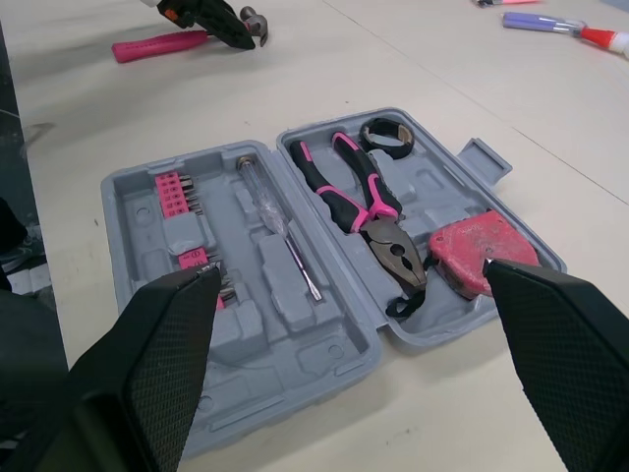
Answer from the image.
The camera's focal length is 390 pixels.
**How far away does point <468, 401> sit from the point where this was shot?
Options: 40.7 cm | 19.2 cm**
19.2 cm

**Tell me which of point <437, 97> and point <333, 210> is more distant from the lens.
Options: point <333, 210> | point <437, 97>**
point <437, 97>

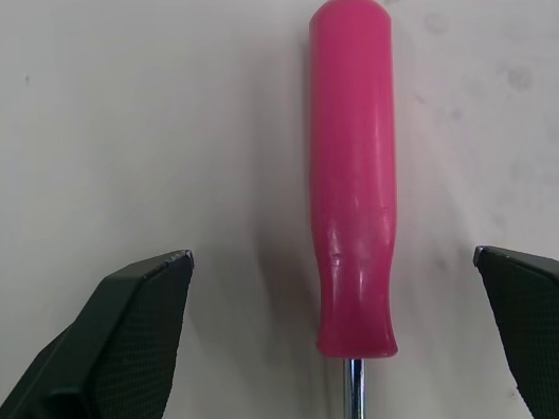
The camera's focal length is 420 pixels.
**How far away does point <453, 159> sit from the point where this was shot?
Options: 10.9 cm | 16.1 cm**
10.9 cm

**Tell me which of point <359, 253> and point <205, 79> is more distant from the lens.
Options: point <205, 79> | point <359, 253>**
point <205, 79>

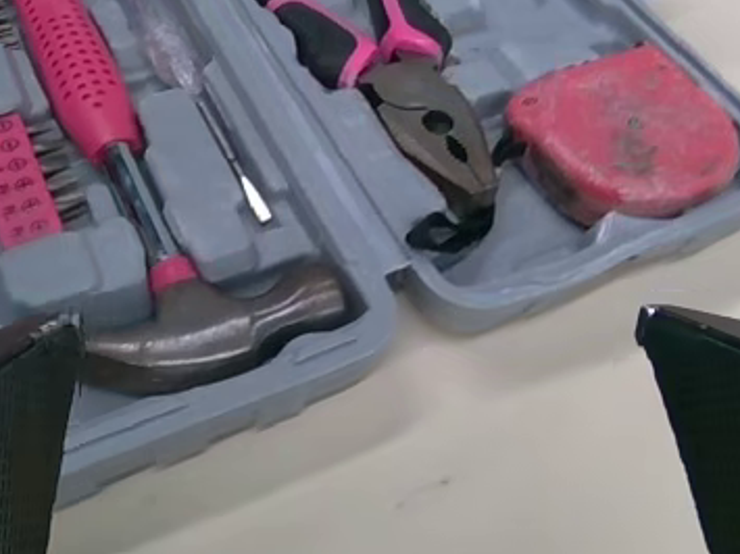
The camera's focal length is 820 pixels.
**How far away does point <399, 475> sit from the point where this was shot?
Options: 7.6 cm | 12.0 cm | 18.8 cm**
18.8 cm

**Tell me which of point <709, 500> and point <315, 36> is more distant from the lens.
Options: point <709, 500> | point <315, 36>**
point <315, 36>

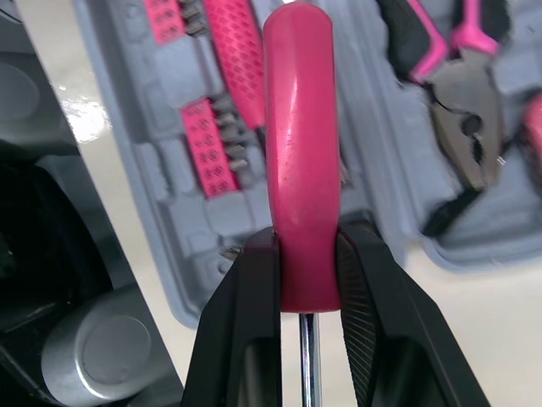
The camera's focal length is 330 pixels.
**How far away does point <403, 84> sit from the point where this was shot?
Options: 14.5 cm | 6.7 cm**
14.5 cm

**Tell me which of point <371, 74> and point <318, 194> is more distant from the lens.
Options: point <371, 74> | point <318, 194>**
point <371, 74>

